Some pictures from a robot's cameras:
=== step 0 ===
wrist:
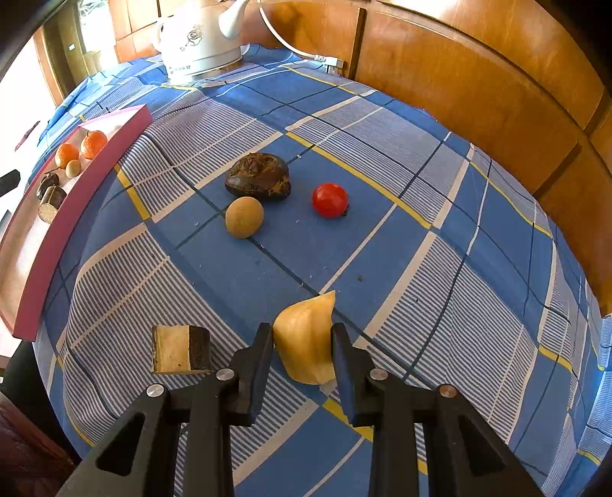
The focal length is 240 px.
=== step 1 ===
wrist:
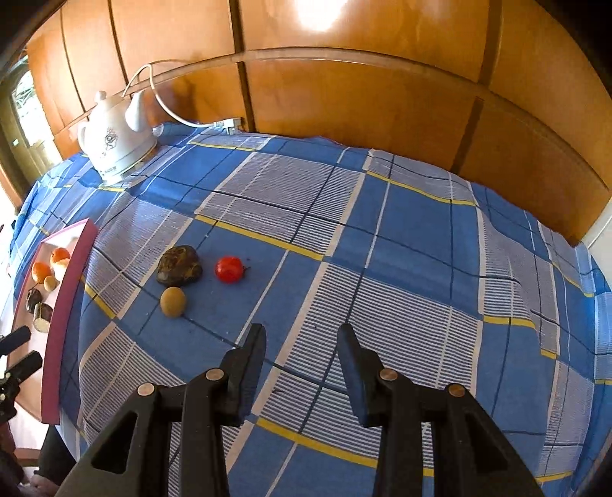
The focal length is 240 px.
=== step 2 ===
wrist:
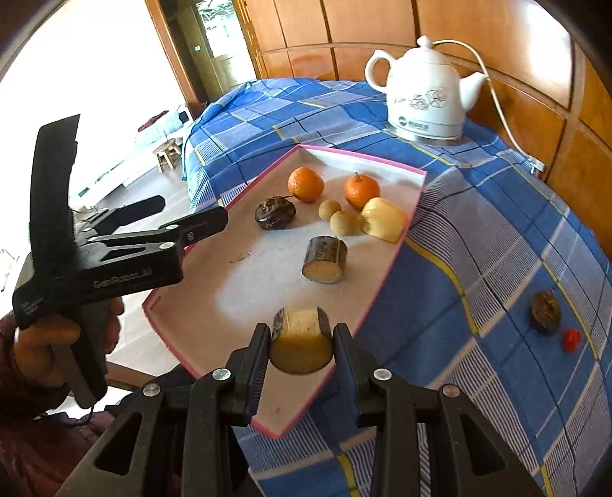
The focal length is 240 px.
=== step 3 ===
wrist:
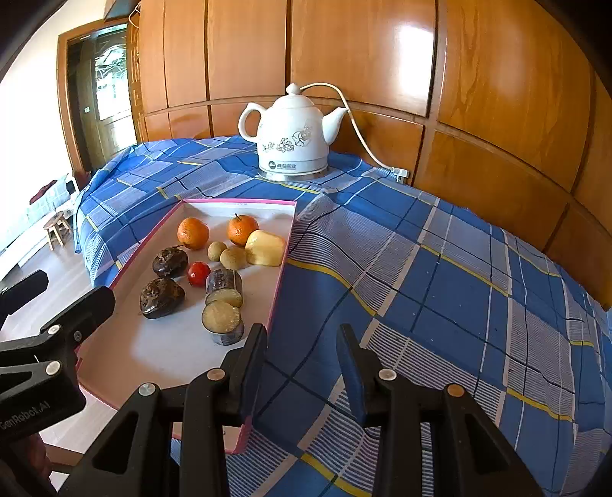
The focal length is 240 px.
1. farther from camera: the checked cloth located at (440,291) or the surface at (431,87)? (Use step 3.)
the surface at (431,87)
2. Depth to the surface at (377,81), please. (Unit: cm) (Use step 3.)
approximately 38.5 centimetres
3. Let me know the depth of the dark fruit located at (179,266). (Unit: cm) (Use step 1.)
approximately 20.4 centimetres
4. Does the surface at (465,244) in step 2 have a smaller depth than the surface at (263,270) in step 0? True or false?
false
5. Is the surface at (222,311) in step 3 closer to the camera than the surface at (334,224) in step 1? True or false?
true
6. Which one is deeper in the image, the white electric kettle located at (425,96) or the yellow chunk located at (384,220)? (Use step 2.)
the white electric kettle
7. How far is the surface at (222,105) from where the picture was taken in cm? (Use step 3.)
approximately 66.9 centimetres
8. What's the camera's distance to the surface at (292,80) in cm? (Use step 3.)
approximately 49.1 centimetres
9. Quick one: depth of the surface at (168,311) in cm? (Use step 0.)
approximately 13.4 centimetres
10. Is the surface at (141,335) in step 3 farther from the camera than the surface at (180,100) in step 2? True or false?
false
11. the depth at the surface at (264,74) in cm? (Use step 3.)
approximately 51.5 centimetres
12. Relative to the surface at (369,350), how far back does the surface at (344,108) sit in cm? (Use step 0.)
approximately 11.2 centimetres
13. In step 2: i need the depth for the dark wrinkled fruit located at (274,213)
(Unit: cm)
approximately 24.0 centimetres
